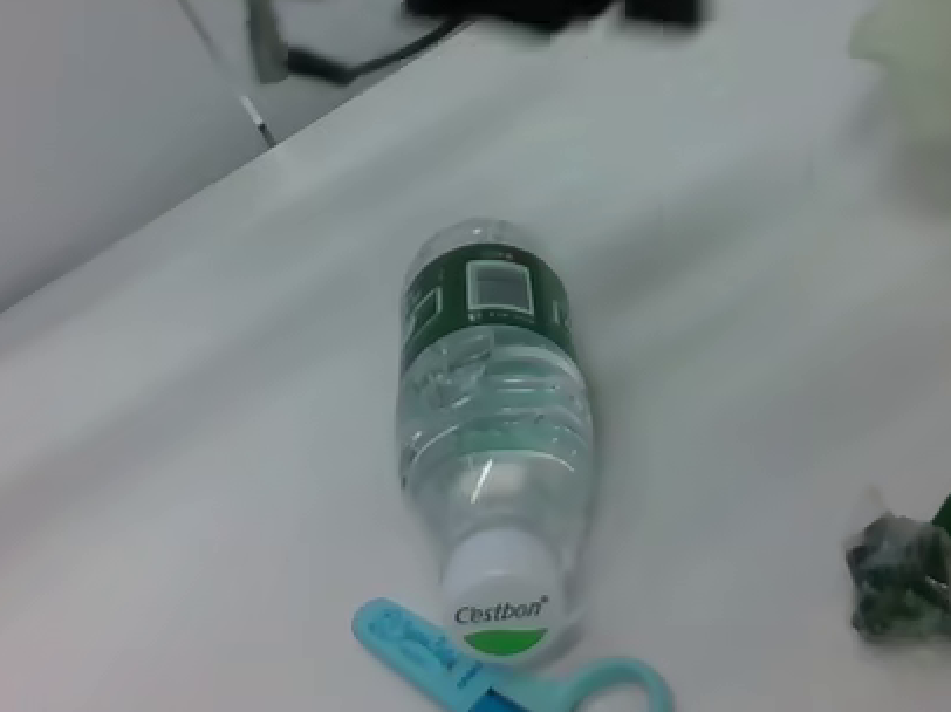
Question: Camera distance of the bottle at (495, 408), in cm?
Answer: Roughly 40.4 centimeters from the viewpoint.

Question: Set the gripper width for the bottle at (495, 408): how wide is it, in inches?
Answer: Roughly 2.2 inches.

